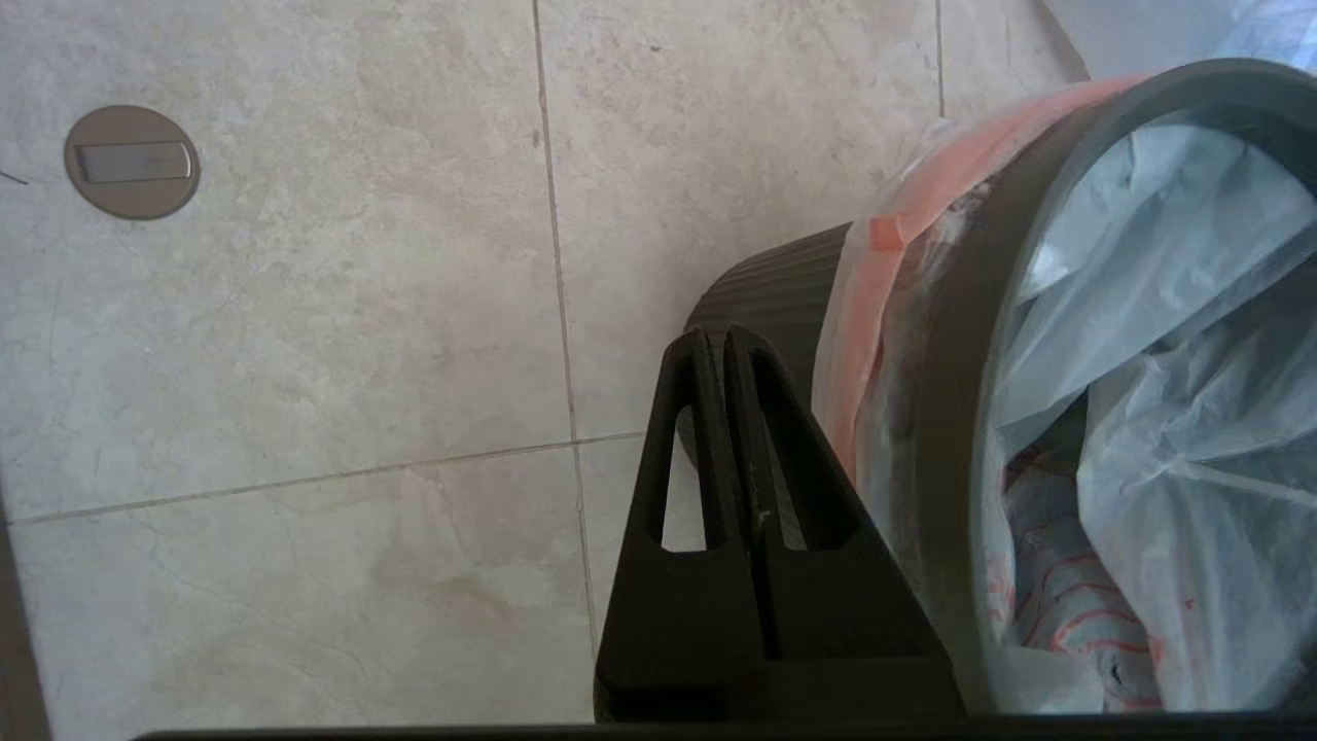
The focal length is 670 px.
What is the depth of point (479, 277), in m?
0.42
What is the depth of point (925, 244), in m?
0.18
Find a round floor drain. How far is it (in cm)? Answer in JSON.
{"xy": [130, 152], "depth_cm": 35.9}
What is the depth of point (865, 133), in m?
0.50
